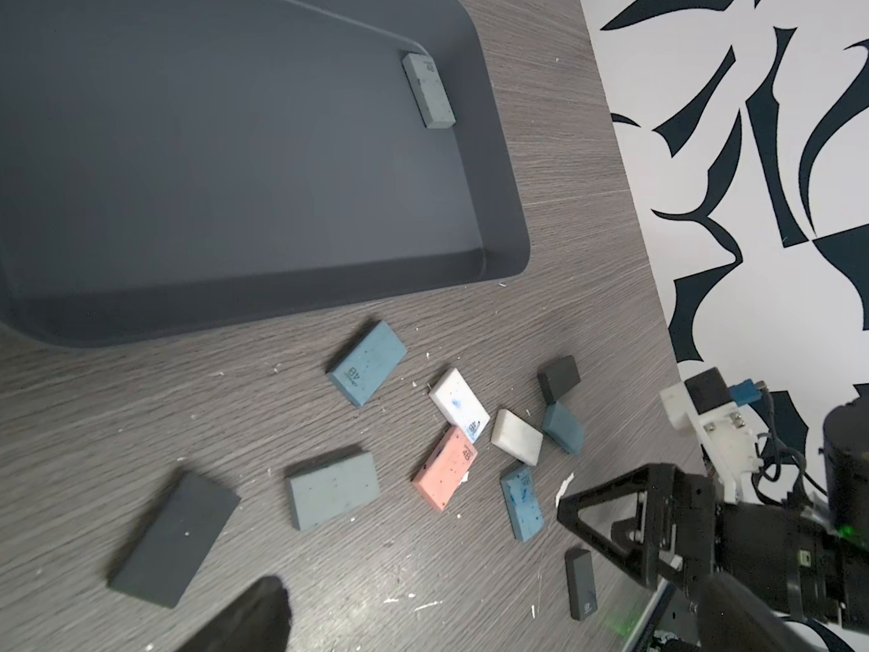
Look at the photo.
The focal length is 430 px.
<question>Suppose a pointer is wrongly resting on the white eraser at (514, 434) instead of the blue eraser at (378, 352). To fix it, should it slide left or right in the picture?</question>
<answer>left</answer>
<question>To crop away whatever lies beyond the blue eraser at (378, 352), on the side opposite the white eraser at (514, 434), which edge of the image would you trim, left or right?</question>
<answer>left</answer>
